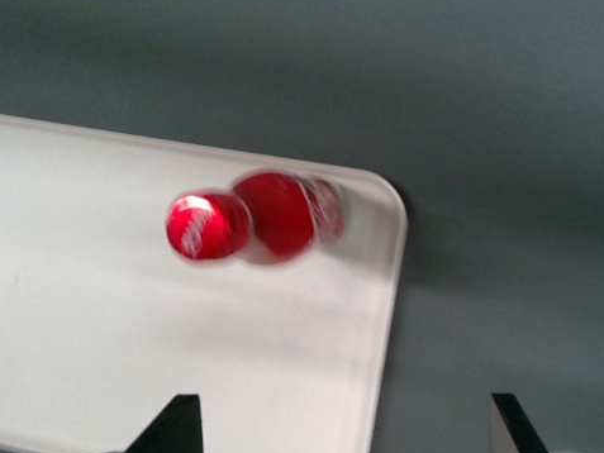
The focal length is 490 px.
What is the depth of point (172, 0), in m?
0.371
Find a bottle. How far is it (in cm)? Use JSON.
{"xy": [270, 217], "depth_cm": 24.3}
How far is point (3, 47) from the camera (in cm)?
38.8
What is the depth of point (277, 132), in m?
0.369
